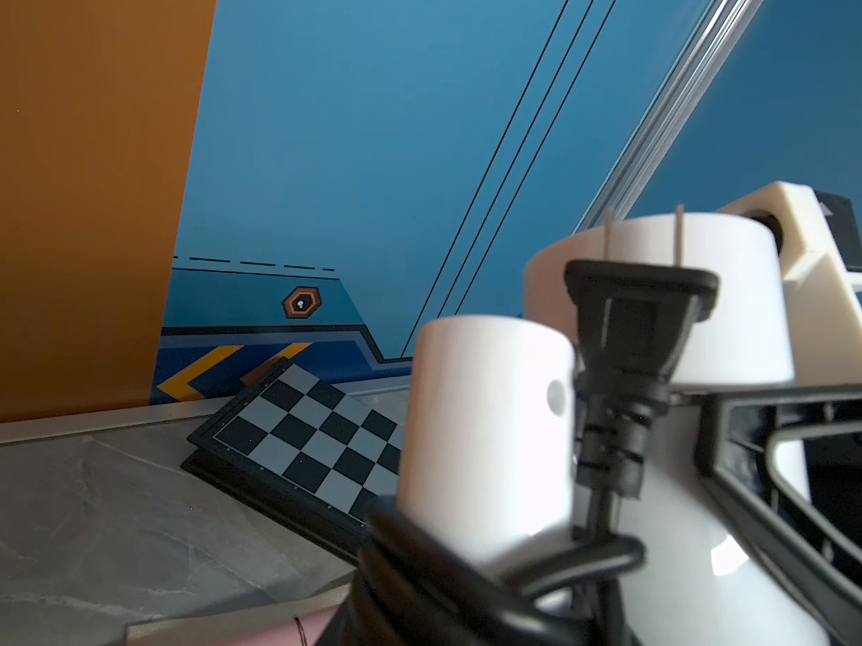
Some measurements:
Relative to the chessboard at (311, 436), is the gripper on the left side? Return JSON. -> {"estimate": false}
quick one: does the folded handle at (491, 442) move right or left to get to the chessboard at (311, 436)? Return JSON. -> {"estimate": "left"}
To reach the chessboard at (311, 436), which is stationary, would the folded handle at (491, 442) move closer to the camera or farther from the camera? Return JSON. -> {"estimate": "farther"}
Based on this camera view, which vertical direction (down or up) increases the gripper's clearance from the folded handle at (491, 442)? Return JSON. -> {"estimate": "down"}
